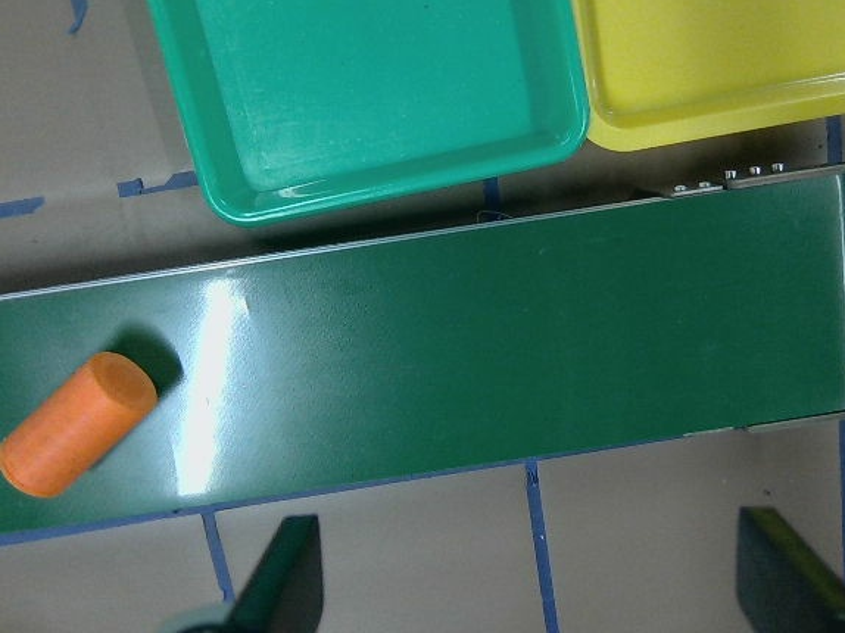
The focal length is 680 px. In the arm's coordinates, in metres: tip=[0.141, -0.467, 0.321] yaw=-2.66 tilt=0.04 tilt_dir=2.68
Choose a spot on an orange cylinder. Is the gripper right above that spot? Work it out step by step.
Orange cylinder: pixel (109, 393)
Going straight down, the gripper lands at: (485, 316)
Error right in the picture ≈ -0.218 m
Error up in the picture ≈ -0.035 m
Picture right, in the arm's axes = (cos(yaw), sin(yaw)) = (cos(-2.66), sin(-2.66)) = (-0.886, -0.463)
Picture up, in the arm's axes = (-sin(yaw), cos(yaw)) = (0.463, -0.886)
Move = error right × picture right + error up × picture up = -0.218 × (-0.886, -0.463) + (-0.035) × (0.463, -0.886) = (0.177, 0.132) m
New position = tip + move = (0.141, -0.467) + (0.177, 0.132) = (0.318, -0.335) m
Length of the move = √(0.177² + 0.132²) = 0.221 m
Lined up (within 0.02 m)? 0.221 ≥ 0.02, so no
